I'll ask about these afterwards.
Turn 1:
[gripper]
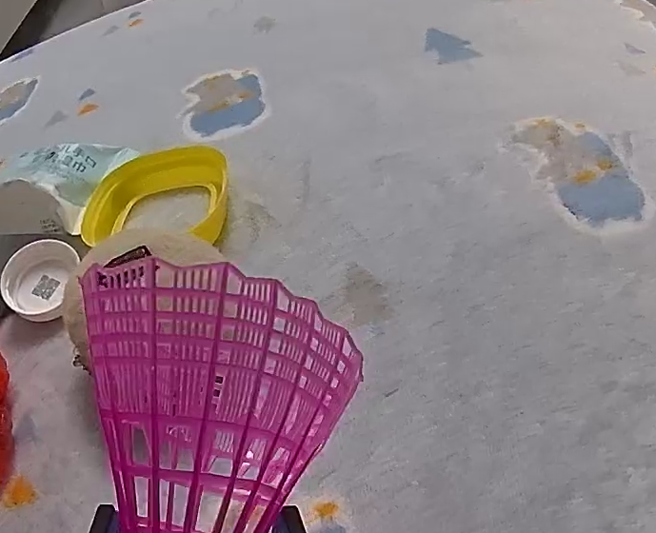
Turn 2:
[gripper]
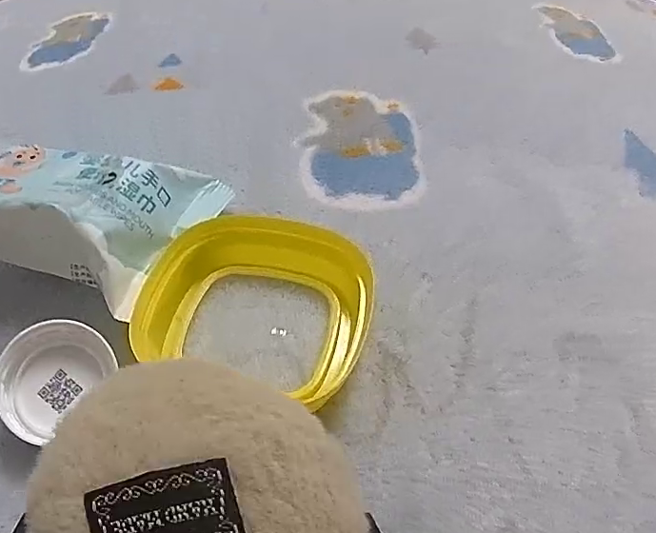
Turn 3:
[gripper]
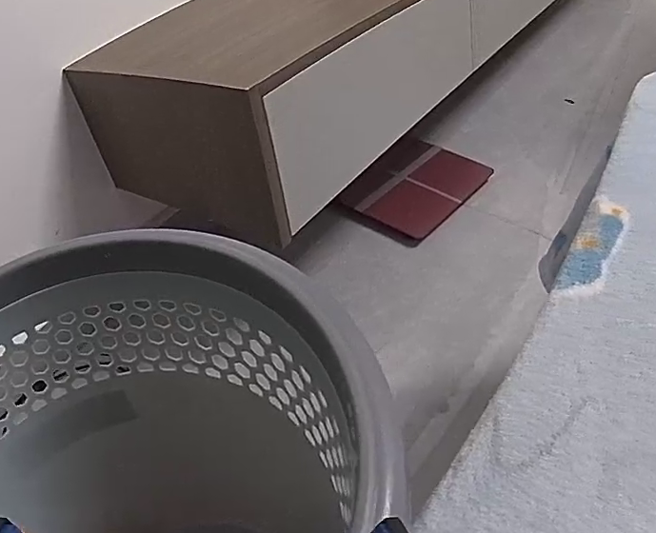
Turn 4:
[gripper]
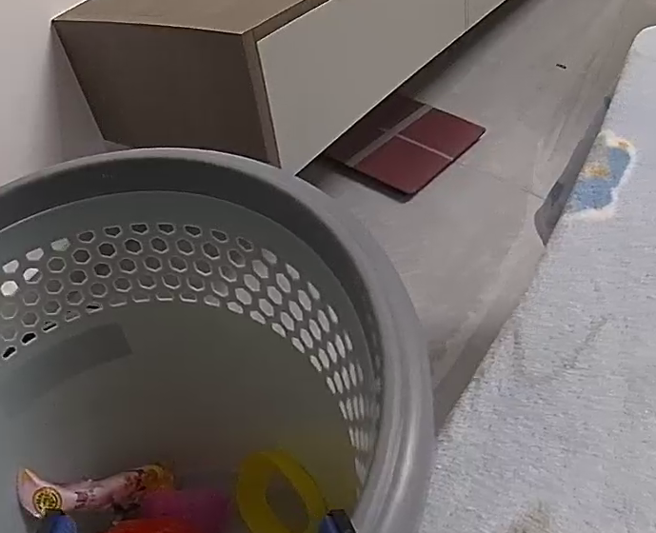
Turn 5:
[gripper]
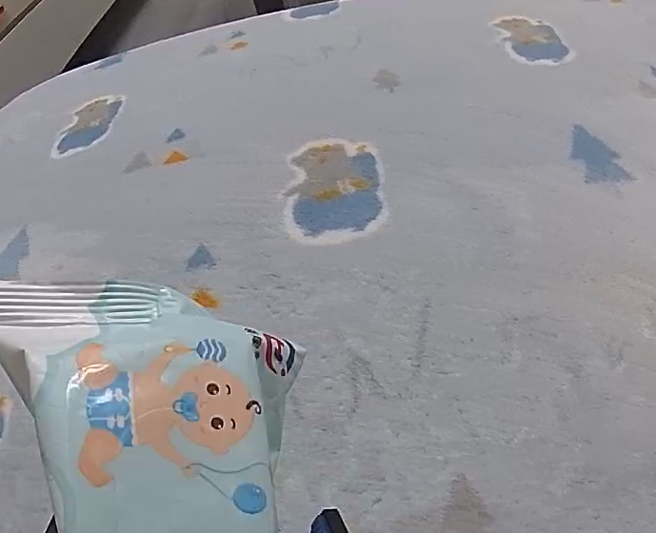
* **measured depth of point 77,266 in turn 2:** 196 millimeters
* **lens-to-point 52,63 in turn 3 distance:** 670 millimeters
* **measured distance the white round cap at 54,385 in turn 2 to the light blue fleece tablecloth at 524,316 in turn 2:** 162 millimeters
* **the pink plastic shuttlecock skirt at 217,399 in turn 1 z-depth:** 99 millimeters
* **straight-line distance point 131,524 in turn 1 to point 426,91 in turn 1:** 291 millimeters
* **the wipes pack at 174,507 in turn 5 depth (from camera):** 90 millimeters
